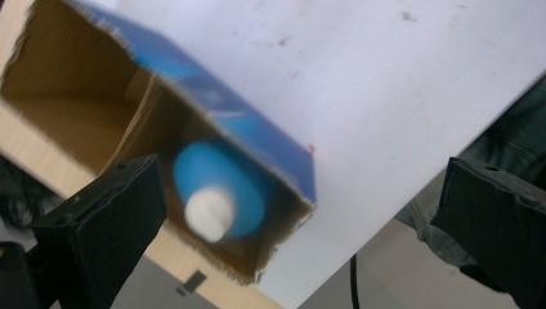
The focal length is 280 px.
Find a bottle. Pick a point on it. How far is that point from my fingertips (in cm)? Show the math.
Where the fingertips would meet: at (297, 173), depth ≈ 11.4 cm
Bottle: at (222, 193), depth ≈ 18.9 cm
Forward = object depth − fingertip depth = 18.9 − 11.4 = 7.5 cm
Right of the fingertips ≈ -4.4 cm
Down from the fingertips ≈ 1.9 cm
Distance = √(forward² + right² + down²) = √(7.5² + (-4.4)² + 1.9²) = 8.9 cm
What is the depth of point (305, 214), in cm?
21.4
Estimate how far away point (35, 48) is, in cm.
22.6
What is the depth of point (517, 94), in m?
0.33
